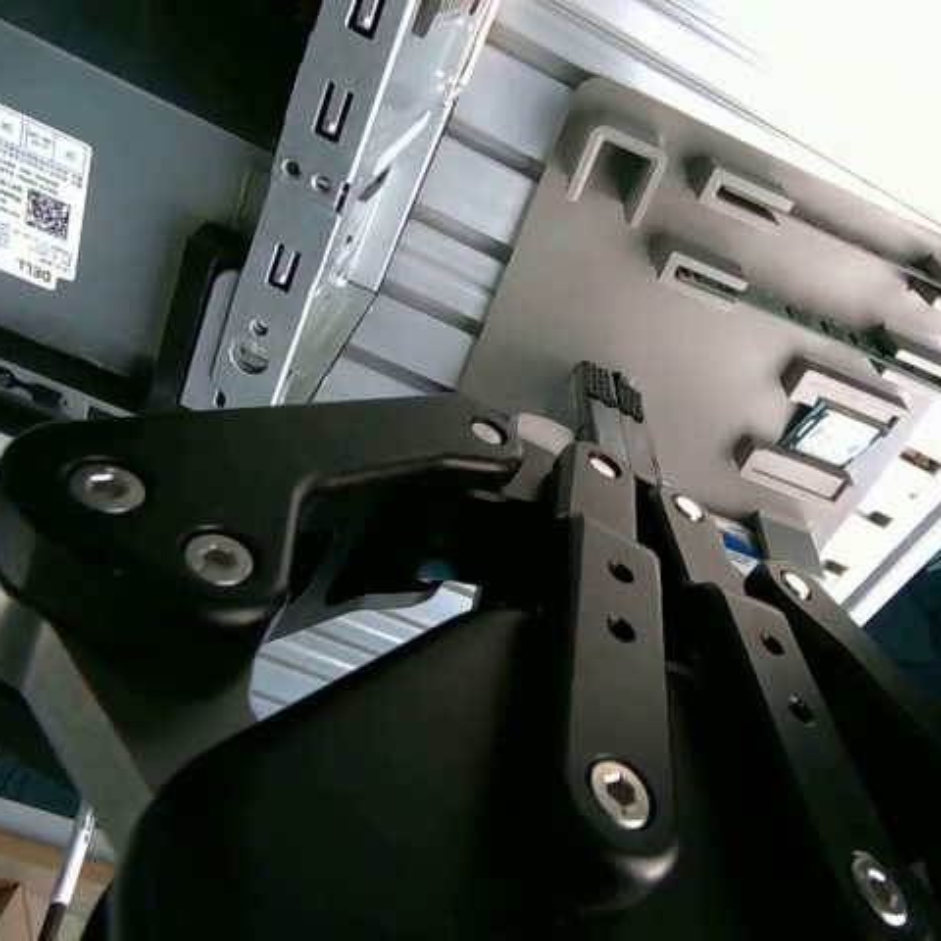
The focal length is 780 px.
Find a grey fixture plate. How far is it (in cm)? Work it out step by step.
Position in the image: (581, 295)
Edge pixels: (523, 229), (920, 415)
Apparent size = √((920 - 523)² + (415 - 229)²) = 438 px
Physical size ≈ 21.3 cm
Depth = focal length · physical size / apparent size = 780 · 21.3 / 438 = 37.9 cm
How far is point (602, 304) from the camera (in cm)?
35.7
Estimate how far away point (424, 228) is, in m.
0.348
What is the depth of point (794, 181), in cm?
32.3
